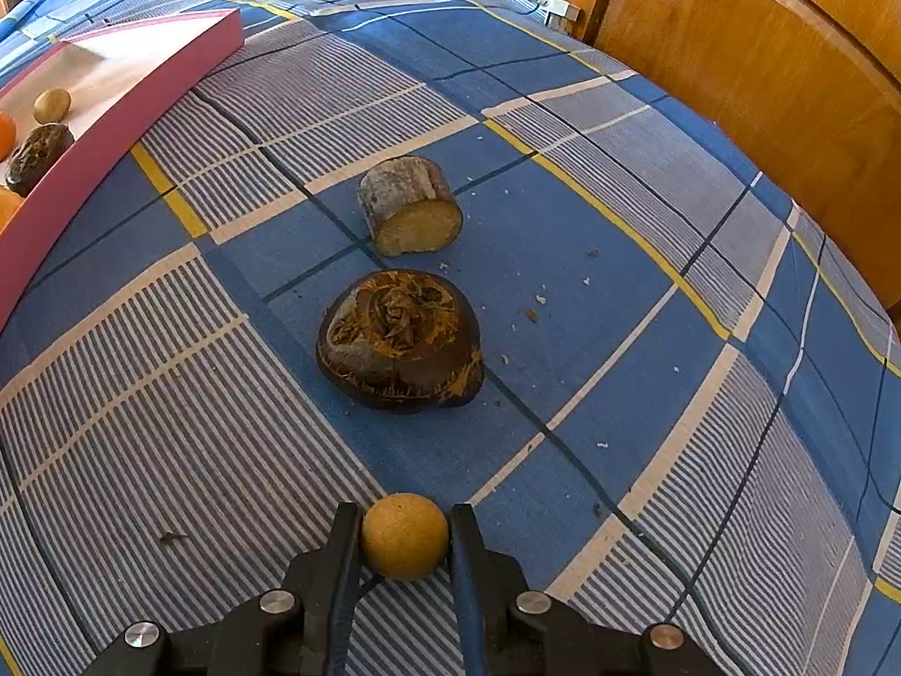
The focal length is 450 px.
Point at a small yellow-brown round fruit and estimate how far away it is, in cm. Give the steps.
Position in the image: (404, 535)
Edges: (405, 492), (405, 581)
Span in pixels = 581 - 492 = 89 px
Real span: about 2.2 cm
Depth = focal length * real span / span in pixels = 450 * 2.2 / 89 = 11.1 cm
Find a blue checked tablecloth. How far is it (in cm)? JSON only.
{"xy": [632, 341], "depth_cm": 15.9}
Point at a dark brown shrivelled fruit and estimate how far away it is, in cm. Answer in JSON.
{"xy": [401, 350], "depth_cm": 12.2}
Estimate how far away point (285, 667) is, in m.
0.063
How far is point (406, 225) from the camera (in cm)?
14.5
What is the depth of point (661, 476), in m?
0.138
